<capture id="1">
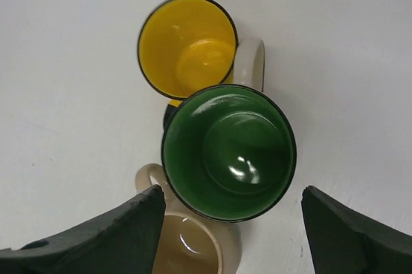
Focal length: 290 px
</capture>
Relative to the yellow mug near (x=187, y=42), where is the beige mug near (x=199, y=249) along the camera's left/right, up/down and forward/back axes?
1.0 cm to the right; 22.2 cm down; 2.3 cm forward
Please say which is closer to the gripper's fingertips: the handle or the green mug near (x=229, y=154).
the handle
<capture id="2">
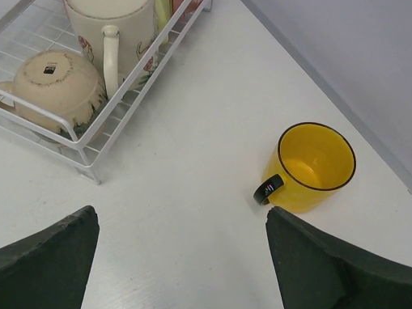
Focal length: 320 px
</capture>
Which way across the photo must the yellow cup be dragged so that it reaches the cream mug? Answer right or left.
left
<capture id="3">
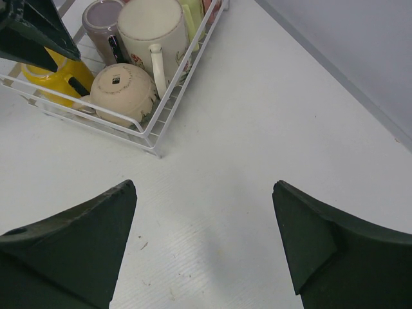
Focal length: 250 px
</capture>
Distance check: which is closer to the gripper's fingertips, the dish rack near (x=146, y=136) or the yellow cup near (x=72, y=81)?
the dish rack
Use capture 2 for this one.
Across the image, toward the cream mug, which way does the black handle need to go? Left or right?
left
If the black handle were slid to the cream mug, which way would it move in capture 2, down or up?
up
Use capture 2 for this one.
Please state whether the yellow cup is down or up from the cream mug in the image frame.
down
